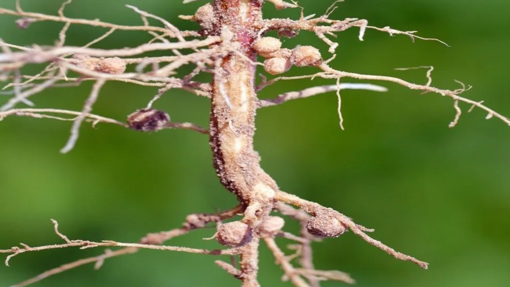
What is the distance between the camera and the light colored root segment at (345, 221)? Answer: 9.9 cm
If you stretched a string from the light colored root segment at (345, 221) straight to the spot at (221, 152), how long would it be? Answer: 1.7 cm
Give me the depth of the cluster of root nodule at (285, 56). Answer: 9.9 cm
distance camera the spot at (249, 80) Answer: 10.0 cm
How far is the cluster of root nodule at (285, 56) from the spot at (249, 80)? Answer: 0.5 cm
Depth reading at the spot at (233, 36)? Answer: 9.9 cm
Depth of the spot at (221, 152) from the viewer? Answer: 10.1 cm
